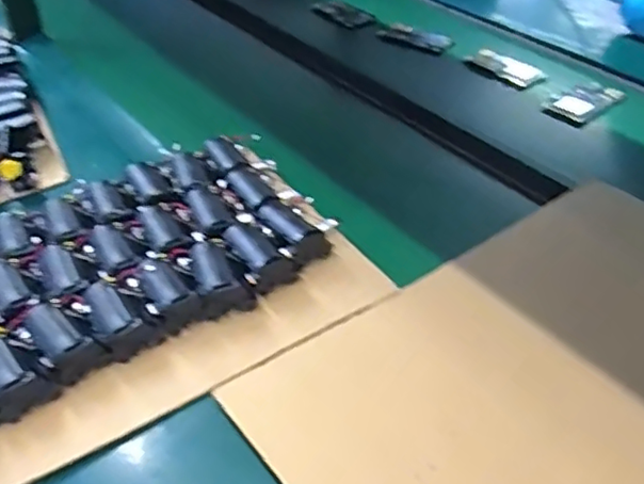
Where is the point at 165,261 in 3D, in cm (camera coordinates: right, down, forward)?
(-14.4, 1.8, 58.4)

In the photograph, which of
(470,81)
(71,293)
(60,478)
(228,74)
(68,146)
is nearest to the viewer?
(60,478)

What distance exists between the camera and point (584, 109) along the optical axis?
88.0cm

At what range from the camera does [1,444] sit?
1.578ft

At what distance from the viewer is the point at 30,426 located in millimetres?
492

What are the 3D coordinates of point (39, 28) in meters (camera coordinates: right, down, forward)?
(-0.457, -0.346, 1.032)

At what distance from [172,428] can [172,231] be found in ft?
0.69

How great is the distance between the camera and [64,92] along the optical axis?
0.97m

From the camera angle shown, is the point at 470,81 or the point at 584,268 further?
the point at 470,81

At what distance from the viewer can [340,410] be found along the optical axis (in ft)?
1.64

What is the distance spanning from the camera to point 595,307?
58.1 centimetres

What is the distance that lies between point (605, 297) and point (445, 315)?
5.90 inches

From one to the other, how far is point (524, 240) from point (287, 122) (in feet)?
3.38

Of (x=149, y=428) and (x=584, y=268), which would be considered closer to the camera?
(x=149, y=428)

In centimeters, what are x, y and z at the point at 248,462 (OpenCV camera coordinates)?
(-5.4, 16.4, 46.9)

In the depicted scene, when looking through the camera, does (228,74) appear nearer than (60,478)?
No

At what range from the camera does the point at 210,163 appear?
2.331 feet

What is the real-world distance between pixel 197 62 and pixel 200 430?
3.779 ft

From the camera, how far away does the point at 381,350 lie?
0.55 m

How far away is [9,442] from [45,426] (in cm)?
2.7

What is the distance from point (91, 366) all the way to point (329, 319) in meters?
0.21

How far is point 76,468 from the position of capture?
47.3 centimetres

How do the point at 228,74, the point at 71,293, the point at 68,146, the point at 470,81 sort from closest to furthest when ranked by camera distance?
the point at 71,293, the point at 68,146, the point at 470,81, the point at 228,74
